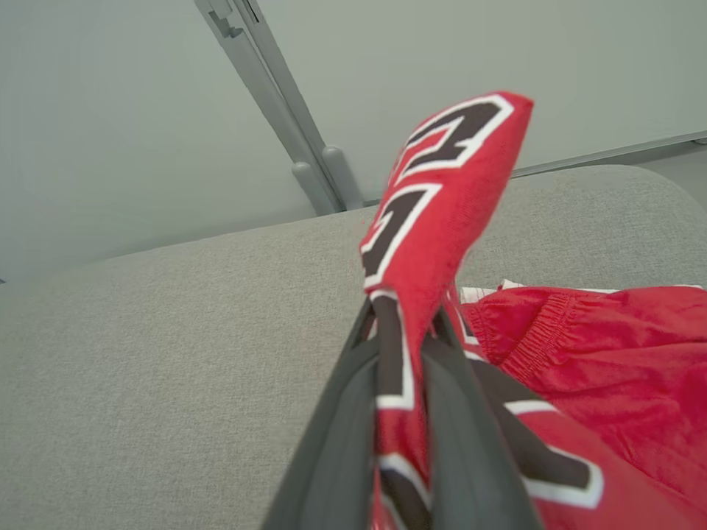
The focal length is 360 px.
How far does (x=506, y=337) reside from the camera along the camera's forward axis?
24.0cm

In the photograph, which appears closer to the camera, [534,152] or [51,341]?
[51,341]

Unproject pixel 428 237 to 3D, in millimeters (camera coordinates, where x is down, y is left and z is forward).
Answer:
(-7, -18, 85)

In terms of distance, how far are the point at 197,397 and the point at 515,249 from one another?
1.006 feet

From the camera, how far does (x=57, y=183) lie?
72.7 cm

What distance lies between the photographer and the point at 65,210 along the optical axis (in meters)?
0.79

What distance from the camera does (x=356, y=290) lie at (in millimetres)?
337

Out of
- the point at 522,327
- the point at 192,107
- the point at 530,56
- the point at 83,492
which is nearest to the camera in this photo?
the point at 522,327

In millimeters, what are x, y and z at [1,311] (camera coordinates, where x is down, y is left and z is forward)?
(62, 470, 507)

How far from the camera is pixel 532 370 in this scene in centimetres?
21.4

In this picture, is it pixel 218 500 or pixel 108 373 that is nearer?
pixel 218 500

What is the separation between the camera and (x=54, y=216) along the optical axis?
2.649 feet

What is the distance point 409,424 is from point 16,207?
3.336 ft

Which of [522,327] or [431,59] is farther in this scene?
[431,59]

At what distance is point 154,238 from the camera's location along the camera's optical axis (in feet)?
2.81

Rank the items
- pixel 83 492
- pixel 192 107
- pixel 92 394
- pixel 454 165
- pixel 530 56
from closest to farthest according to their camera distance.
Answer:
pixel 454 165, pixel 83 492, pixel 92 394, pixel 530 56, pixel 192 107

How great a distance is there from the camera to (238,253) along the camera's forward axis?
425 millimetres

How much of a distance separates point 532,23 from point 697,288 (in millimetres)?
444

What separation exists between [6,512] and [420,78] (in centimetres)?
69.1

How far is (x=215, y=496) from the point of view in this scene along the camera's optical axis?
0.898ft

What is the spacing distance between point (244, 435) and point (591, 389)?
250 mm

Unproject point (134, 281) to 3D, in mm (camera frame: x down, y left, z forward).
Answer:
(19, 259, 450)

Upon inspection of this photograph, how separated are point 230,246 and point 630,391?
0.40 m
